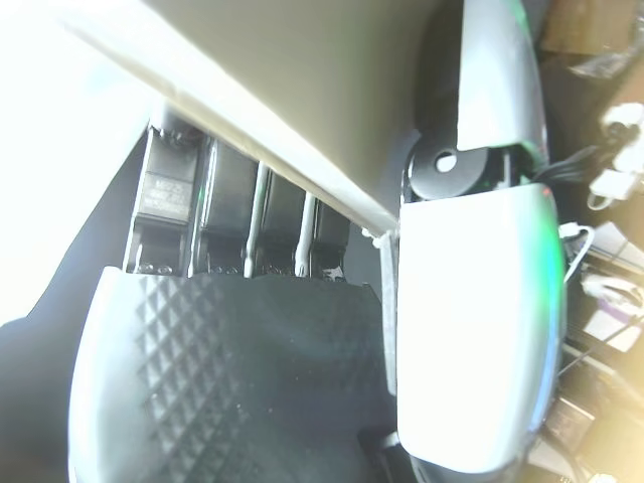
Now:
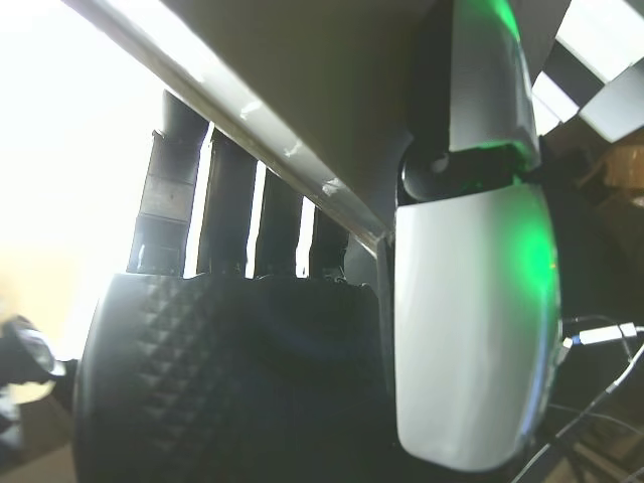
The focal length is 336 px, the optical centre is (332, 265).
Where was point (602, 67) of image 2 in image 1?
out of view
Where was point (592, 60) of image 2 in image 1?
out of view
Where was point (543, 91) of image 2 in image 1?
out of view
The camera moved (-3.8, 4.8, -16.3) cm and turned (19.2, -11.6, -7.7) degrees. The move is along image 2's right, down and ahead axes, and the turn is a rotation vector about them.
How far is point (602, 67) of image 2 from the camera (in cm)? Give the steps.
In image 1: out of view, so can't triangulate
Estimated depth ≈ 38.0 cm
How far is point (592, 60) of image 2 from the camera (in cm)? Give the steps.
In image 1: out of view, so can't triangulate
Estimated depth ≈ 38.3 cm
